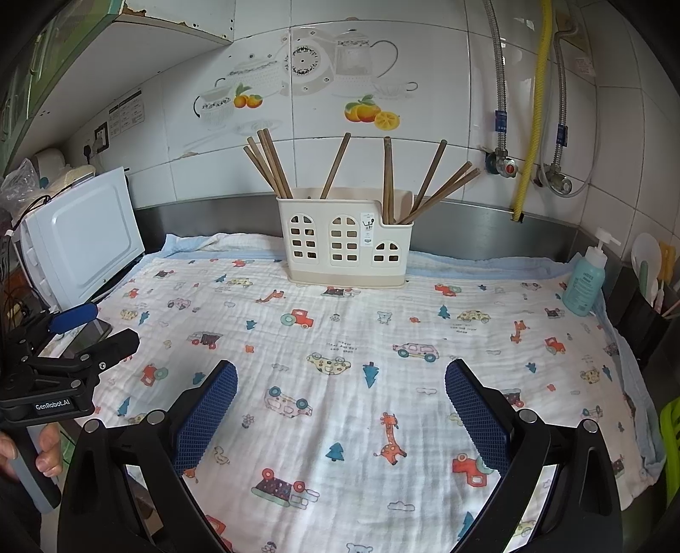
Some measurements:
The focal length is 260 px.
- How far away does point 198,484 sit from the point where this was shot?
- 16.2 cm
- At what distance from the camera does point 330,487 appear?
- 17.4 cm
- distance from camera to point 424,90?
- 34.8 cm
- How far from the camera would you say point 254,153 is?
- 29.8 cm
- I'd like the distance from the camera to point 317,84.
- 36.9 cm
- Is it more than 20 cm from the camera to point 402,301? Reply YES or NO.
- YES
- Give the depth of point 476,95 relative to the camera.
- 32.8 cm
